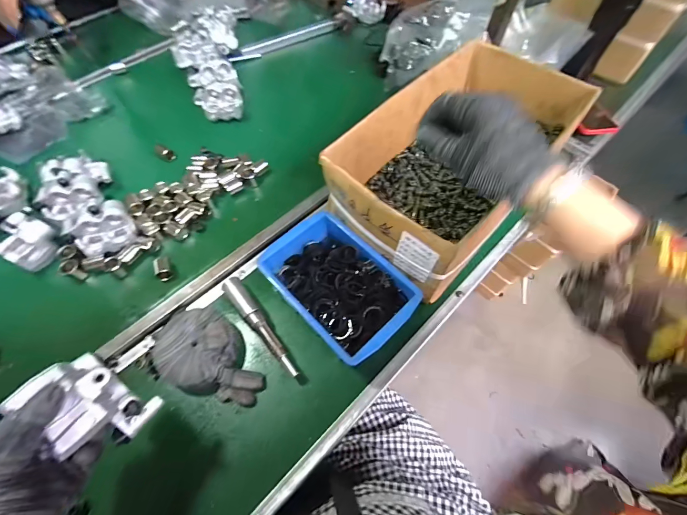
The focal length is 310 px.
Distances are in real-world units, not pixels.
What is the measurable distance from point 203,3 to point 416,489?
1131 millimetres

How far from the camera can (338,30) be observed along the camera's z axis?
0.80 meters

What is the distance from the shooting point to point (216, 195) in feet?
1.84

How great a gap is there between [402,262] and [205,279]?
0.30m

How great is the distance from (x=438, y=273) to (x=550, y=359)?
947 mm

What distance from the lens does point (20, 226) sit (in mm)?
458

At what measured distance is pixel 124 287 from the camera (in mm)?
490

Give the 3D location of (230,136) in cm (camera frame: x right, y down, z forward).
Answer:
(-23.3, -25.0, 64.2)

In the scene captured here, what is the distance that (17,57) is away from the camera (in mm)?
726

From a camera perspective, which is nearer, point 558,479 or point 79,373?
point 558,479

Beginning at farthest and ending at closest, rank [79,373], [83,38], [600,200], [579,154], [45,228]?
[83,38]
[579,154]
[45,228]
[79,373]
[600,200]

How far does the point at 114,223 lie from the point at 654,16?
1126 millimetres

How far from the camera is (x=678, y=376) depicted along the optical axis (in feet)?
0.70

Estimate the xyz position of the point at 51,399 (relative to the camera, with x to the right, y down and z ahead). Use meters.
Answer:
(-0.238, 0.116, 0.254)

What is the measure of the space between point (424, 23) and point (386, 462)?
0.82m

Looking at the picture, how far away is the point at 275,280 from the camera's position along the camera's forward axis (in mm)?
424

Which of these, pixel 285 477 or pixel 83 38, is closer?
pixel 285 477

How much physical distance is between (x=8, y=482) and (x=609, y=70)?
1164 millimetres

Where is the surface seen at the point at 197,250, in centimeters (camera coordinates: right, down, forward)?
(-24.6, -1.1, 52.4)

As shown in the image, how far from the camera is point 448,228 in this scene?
47.2 centimetres

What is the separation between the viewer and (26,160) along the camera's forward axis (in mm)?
585

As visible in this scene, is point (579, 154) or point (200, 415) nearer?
point (200, 415)

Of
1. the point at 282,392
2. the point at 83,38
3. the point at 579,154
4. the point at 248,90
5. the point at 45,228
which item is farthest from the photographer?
the point at 83,38
